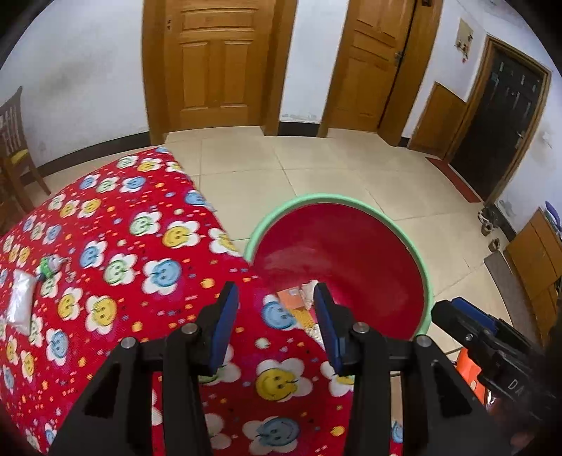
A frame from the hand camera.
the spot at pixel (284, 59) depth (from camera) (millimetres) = 1103
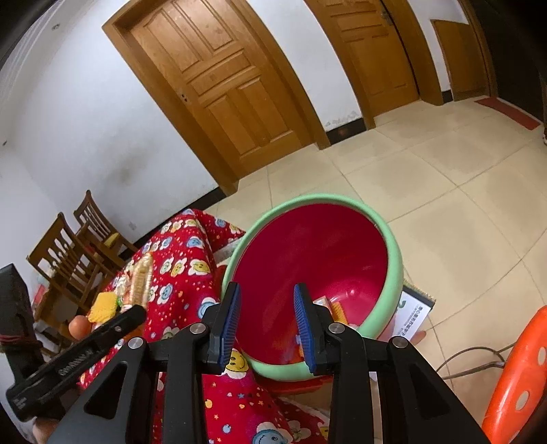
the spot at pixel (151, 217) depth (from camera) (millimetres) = 1902
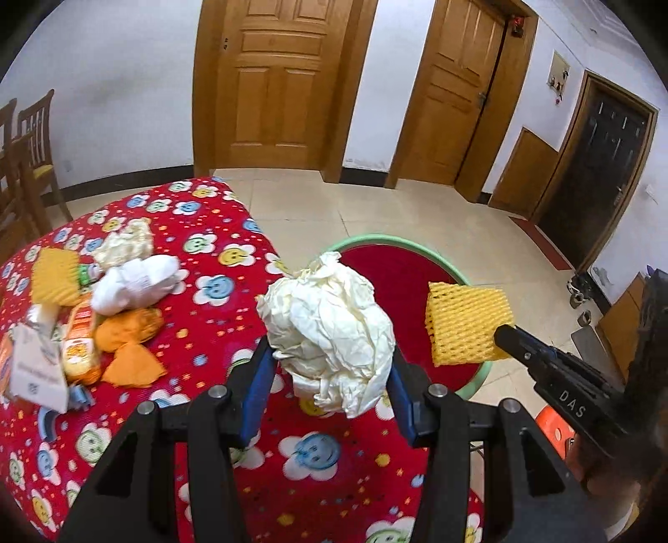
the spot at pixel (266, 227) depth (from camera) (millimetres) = 1220
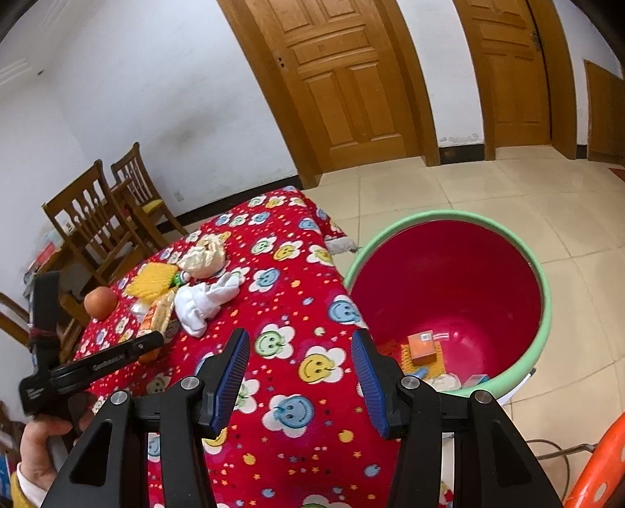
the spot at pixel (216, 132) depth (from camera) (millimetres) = 1569
